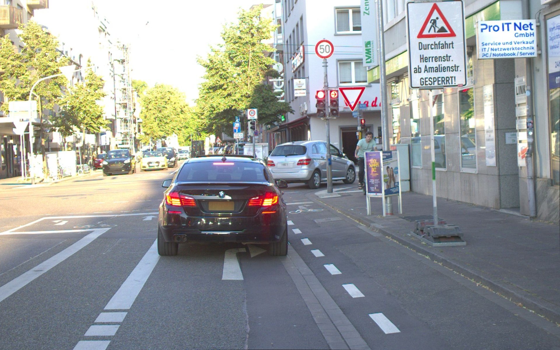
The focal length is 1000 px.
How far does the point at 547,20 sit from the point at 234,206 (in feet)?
20.7

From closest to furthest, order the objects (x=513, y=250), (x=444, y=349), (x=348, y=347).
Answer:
1. (x=444, y=349)
2. (x=348, y=347)
3. (x=513, y=250)

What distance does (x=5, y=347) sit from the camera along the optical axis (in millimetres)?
7874

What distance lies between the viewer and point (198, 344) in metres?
8.03

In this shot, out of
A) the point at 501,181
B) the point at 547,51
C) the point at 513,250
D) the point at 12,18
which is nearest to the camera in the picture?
the point at 513,250

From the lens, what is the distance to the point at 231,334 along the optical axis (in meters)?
8.57

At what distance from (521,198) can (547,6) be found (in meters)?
4.16

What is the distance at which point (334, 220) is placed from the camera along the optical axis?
20778mm

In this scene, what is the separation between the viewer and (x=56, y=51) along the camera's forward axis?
57.3 metres

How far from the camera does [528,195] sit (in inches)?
744

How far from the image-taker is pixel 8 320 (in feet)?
30.2

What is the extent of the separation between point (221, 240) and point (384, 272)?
8.36 feet

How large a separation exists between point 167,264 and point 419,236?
3.75 metres

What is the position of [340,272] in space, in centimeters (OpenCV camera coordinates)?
(79, 126, 1256)

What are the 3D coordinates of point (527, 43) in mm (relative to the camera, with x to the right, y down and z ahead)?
(4019, -2042, 16090)

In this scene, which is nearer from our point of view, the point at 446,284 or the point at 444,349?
the point at 444,349

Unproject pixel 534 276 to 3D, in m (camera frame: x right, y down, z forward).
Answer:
(2.69, 1.10, 10.49)

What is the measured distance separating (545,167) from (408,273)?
5780 mm

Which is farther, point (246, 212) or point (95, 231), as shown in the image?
point (95, 231)

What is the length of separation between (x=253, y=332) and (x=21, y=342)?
1972mm

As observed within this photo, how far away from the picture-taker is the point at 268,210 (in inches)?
536

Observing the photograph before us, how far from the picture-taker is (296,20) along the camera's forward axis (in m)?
75.5

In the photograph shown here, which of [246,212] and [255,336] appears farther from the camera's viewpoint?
[246,212]
